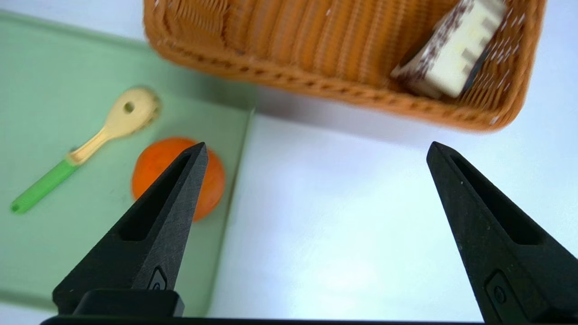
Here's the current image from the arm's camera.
Distance of the orange basket at (343, 90) from the lens?
a: 12.8 cm b: 36.1 cm c: 21.5 cm

c

how far away is the cake at (451, 54) from pixel (549, 24)
a: 20.9 cm b: 36.5 cm

a

For the cake at (451, 54) and pixel (296, 289), which is farther from the camera?
a: pixel (296, 289) b: the cake at (451, 54)

a

what is distance of pixel (549, 24) to the camera
a: 16.7 cm b: 32.7 cm

b

Camera distance of pixel (361, 63)?
a: 53.7 cm b: 16.3 cm c: 97.5 cm d: 29.6 cm

d

